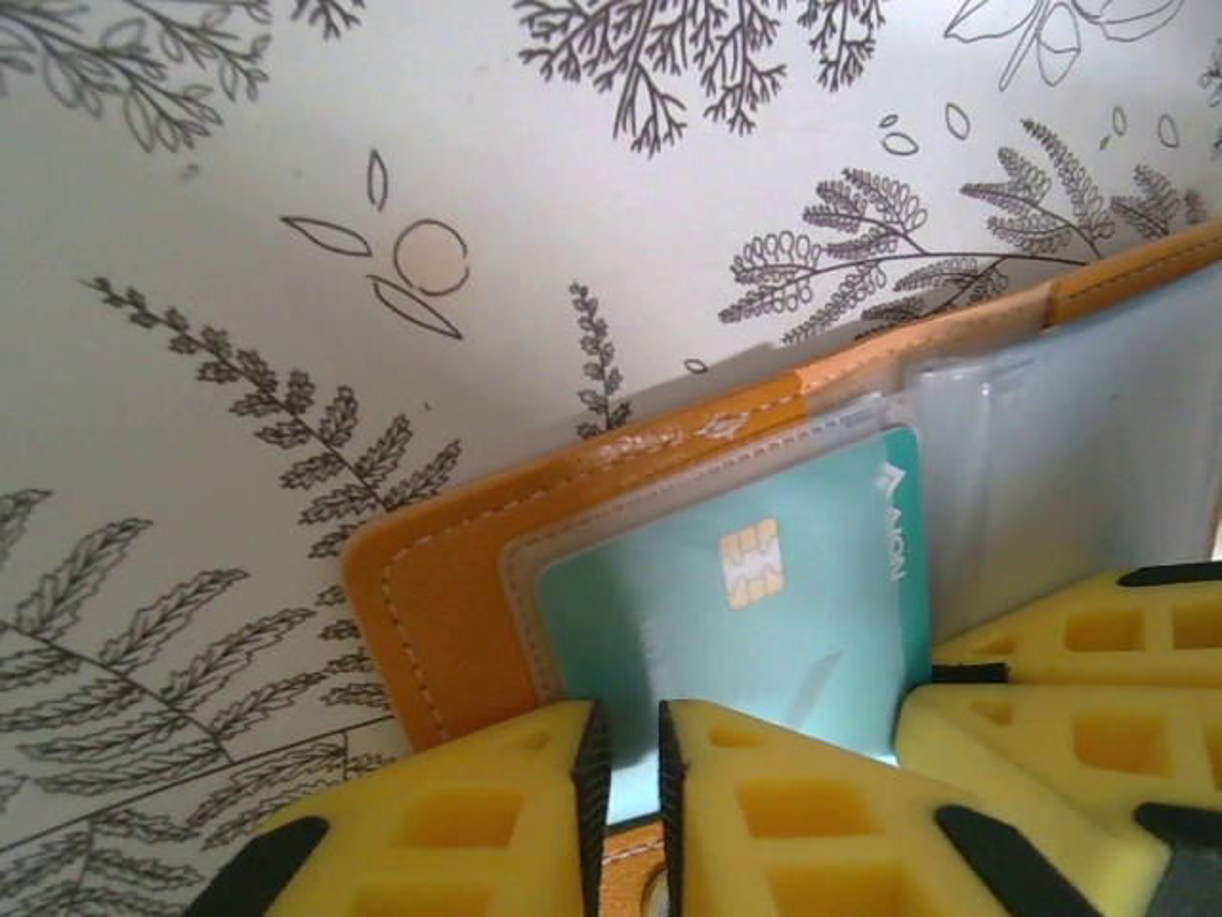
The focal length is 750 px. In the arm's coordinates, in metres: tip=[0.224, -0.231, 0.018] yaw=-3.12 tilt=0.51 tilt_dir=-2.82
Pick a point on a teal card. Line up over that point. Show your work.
Teal card: at (770, 600)
Spot straight below the gripper: (629, 729)
Offset right in the picture ≈ 0.020 m
Offset up in the picture ≈ 0.014 m
Picture right, in the arm's axes = (cos(yaw), sin(yaw)) = (cos(-3.12), sin(-3.12)) = (-1.000, -0.022)
Picture up, in the arm's axes = (-sin(yaw), cos(yaw)) = (0.022, -1.000)
Move = offset right · picture right + offset up · picture up = 0.020 · (-1.000, -0.022) + 0.014 · (0.022, -1.000) = (-0.020, -0.014) m
Goal = tip + move = (0.224, -0.231) + (-0.020, -0.014) = (0.204, -0.245) m
Distance to move = √((-0.020)² + (-0.014)²) = 0.024 m
Lined up already (within 0.02 m)? 0.024 ≥ 0.02, so no
